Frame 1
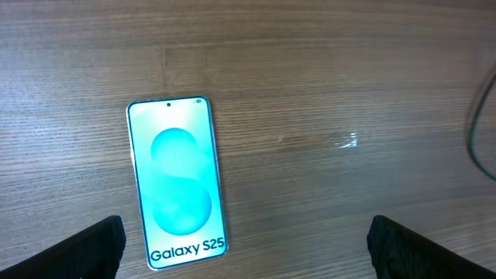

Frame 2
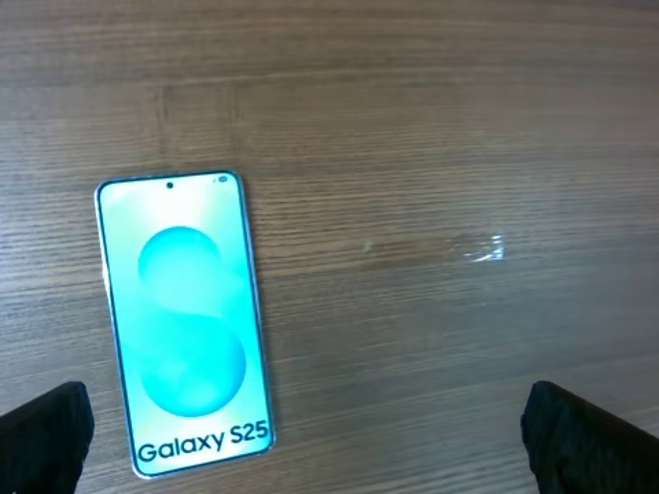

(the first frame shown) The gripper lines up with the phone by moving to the left.
